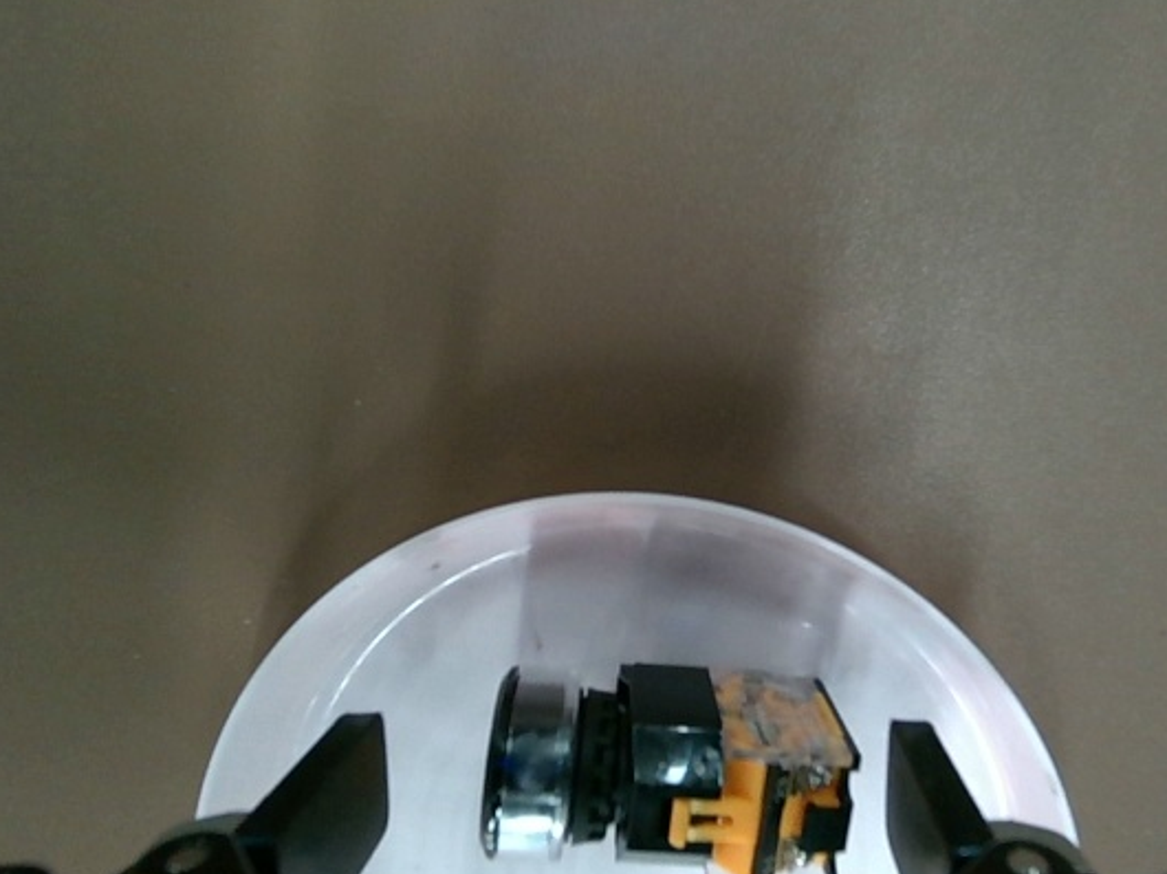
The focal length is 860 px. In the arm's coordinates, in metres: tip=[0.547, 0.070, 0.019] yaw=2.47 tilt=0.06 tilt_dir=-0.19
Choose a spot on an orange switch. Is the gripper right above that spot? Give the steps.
Orange switch: at (696, 776)
Spot straight below the gripper: (645, 740)
Error right in the image ≈ 0.010 m
Error up in the image ≈ -0.001 m
Image right, in the arm's axes = (cos(yaw), sin(yaw)) = (cos(2.47), sin(2.47)) = (-0.783, 0.622)
Image up, in the arm's axes = (-sin(yaw), cos(yaw)) = (-0.622, -0.783)
Move = error right × image right + error up × image up = 0.010 × (-0.783, 0.622) + (-0.001) × (-0.622, -0.783) = (-0.007, 0.007) m
New position = tip + move = (0.547, 0.070) + (-0.007, 0.007) = (0.540, 0.077) m
Distance to move = √((-0.007)² + 0.007²) = 0.010 m
Lined up (within 0.02 m)? 0.010 < 0.02, so yes
